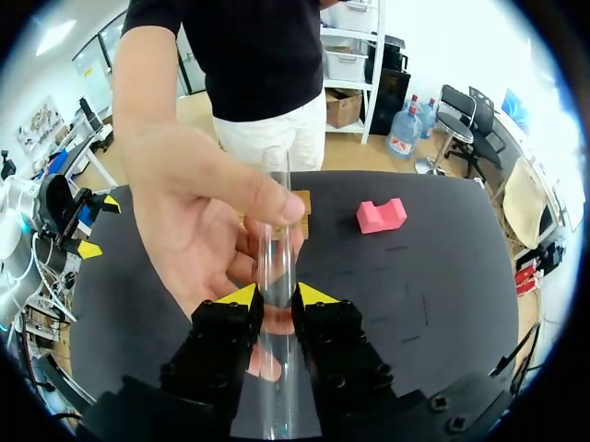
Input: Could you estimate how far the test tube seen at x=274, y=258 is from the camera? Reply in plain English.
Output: Close to 10.2 cm.
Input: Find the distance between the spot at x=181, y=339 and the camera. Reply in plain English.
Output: That's 23.4 cm.
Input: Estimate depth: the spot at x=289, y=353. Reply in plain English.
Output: 8.3 cm from the camera.
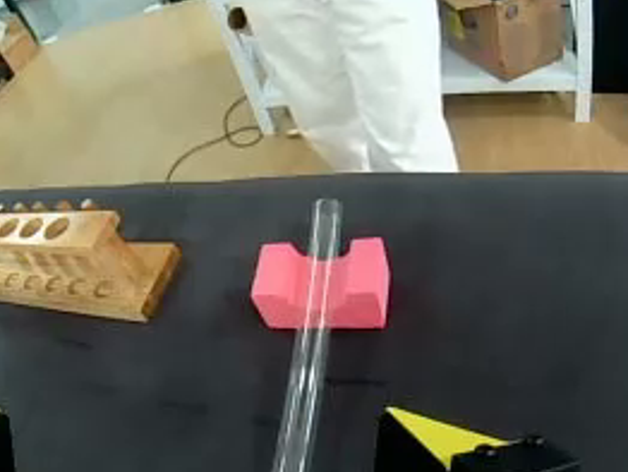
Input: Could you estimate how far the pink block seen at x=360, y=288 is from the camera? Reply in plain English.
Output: Close to 29.2 cm.
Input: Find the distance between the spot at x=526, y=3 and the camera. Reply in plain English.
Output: That's 128.8 cm.
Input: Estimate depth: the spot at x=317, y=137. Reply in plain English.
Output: 107.0 cm from the camera.
